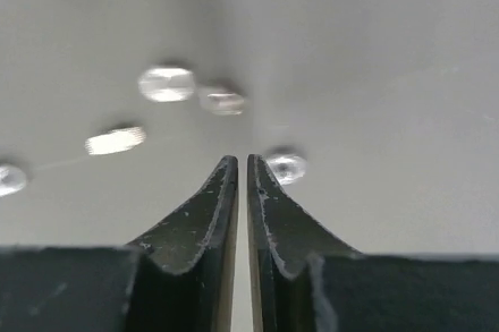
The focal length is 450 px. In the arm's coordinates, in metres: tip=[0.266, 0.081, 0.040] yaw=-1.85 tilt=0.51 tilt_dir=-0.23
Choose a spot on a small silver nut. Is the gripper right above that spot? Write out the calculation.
Small silver nut: pixel (287, 164)
Where the gripper would land: (244, 129)
Offset right in the picture ≈ 0.018 m
Offset up in the picture ≈ -0.017 m
Picture right, in the arm's axes = (cos(yaw), sin(yaw)) = (cos(-1.85), sin(-1.85)) = (-0.276, -0.961)
Picture up, in the arm's axes = (-sin(yaw), cos(yaw)) = (0.961, -0.276)
Move = offset right * picture right + offset up * picture up = 0.018 * (-0.276, -0.961) + (-0.017) * (0.961, -0.276) = (-0.021, -0.013) m
Goal = tip + move = (0.266, 0.081) + (-0.021, -0.013) = (0.245, 0.068) m
Distance to move = sqrt((-0.021)^2 + (-0.013)^2) = 0.025 m
Lined up (within 0.02 m)? 0.025 >= 0.02, so no
